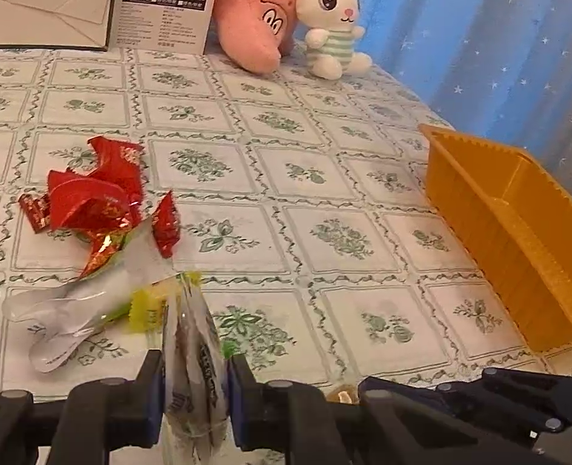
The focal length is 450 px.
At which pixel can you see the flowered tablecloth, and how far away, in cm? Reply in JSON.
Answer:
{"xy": [331, 233], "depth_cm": 36.6}

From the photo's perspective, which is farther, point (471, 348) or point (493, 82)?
point (493, 82)

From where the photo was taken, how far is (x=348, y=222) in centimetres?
38.7

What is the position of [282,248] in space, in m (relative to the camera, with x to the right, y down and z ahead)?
(-0.002, 0.011, 0.333)

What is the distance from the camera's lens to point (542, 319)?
1.061ft

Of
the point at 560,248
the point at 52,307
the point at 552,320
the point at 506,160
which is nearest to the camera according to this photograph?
the point at 52,307

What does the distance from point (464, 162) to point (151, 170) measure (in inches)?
13.68

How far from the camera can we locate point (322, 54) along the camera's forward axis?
620 mm

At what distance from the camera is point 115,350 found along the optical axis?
0.22 m

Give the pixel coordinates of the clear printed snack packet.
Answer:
(195, 379)

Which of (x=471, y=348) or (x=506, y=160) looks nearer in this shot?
(x=471, y=348)

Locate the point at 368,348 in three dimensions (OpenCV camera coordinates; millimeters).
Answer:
(56, 74, 286)

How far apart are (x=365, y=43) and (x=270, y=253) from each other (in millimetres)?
734

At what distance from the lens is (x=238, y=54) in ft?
1.86

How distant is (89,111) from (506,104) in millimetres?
1015

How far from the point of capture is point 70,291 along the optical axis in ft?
0.70

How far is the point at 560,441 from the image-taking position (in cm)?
14.5

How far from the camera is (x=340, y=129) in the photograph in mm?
521
